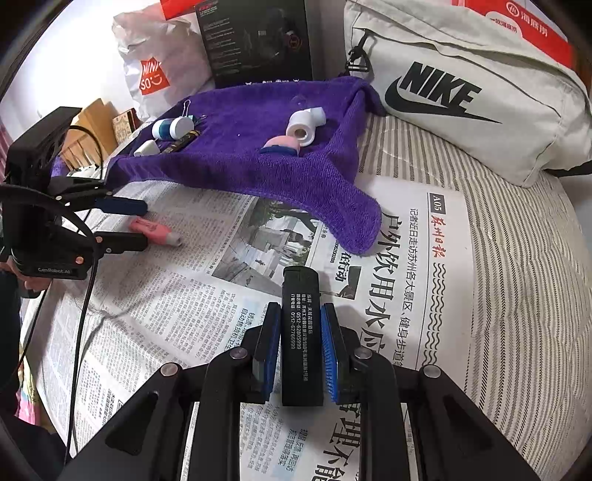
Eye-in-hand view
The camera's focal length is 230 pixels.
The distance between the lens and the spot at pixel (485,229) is 0.145 metres.
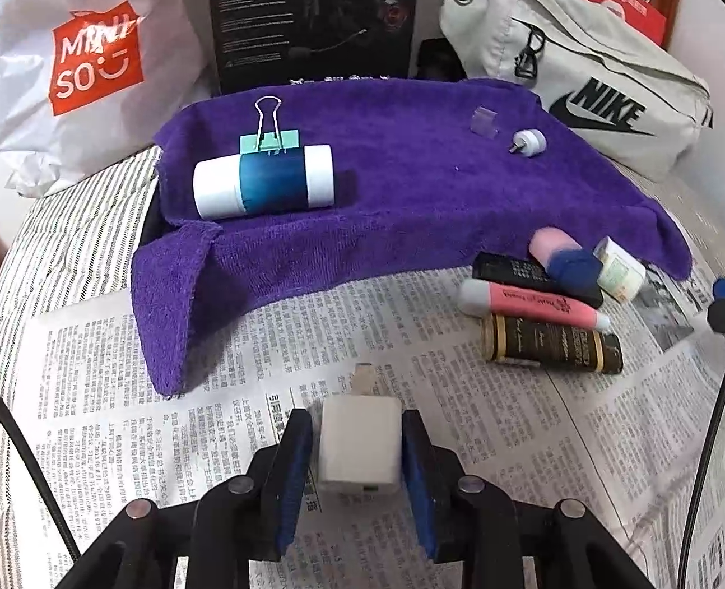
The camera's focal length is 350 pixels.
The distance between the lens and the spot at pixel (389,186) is 0.211 metres.
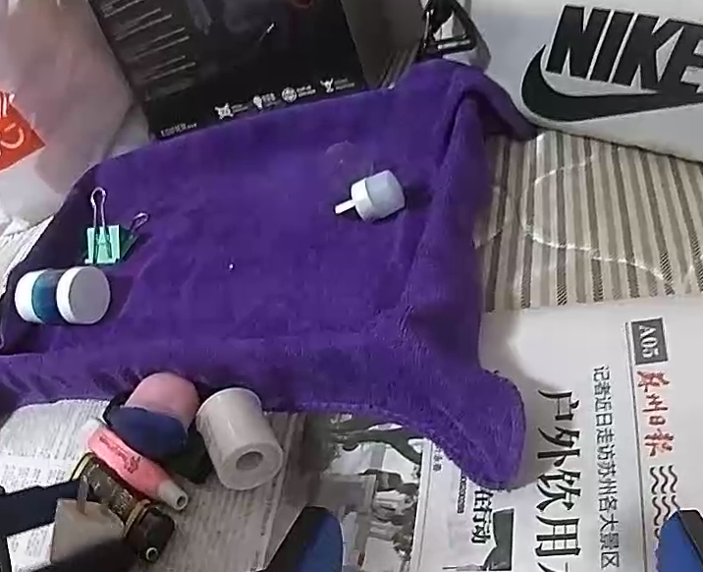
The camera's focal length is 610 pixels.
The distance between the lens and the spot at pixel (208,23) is 0.443 metres.
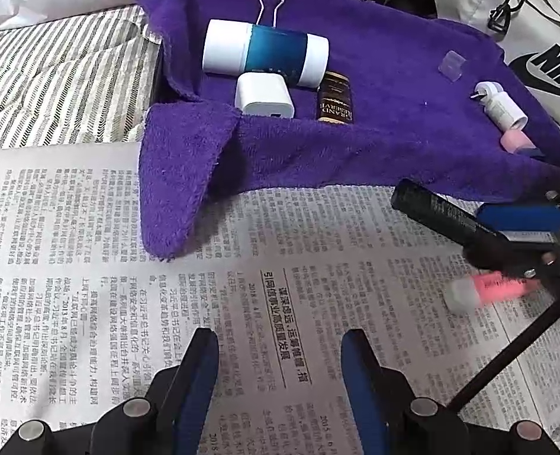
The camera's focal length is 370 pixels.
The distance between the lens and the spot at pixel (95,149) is 0.167 metres.
